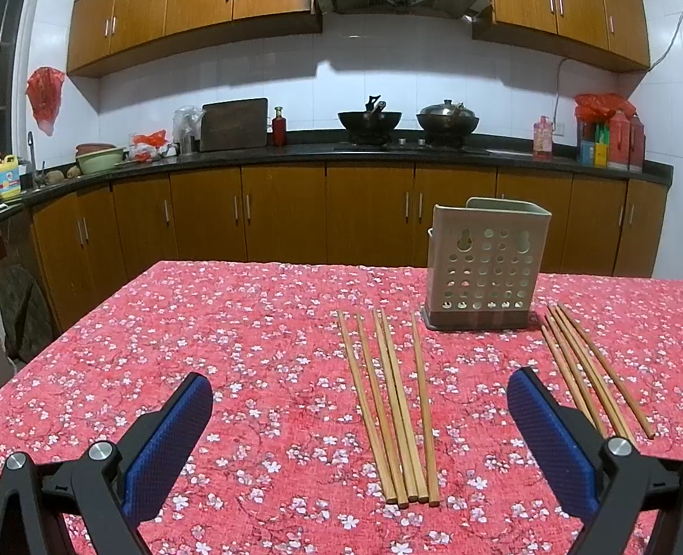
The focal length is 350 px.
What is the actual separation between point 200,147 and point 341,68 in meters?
0.952

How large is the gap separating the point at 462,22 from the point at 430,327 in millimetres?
2071

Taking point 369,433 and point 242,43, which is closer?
point 369,433

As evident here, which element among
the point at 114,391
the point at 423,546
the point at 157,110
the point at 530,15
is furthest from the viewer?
the point at 157,110

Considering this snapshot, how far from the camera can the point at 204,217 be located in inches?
61.71

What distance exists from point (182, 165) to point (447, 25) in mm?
1666

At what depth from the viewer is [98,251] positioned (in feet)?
4.775

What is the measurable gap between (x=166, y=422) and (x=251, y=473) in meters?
0.169

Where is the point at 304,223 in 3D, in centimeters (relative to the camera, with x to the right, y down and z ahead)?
(-16.4, -24.0, 155.7)

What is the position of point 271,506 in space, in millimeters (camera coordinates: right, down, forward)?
(-47, 149, 193)

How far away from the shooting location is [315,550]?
16.4cm

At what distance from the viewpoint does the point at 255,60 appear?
178.3cm

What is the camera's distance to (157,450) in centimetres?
7.3

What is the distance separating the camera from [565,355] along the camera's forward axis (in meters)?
0.326

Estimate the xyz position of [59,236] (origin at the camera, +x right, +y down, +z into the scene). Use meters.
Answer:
(-1.232, -0.170, 1.177)

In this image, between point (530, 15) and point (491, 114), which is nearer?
point (530, 15)

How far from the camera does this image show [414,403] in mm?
287

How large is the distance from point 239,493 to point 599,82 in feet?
8.865

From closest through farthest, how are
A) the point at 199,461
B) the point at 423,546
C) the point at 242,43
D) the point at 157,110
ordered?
the point at 423,546
the point at 199,461
the point at 242,43
the point at 157,110

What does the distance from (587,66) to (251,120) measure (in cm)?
220.7

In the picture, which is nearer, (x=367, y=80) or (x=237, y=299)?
(x=237, y=299)

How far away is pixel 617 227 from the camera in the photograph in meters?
1.452

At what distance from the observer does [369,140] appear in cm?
161.5
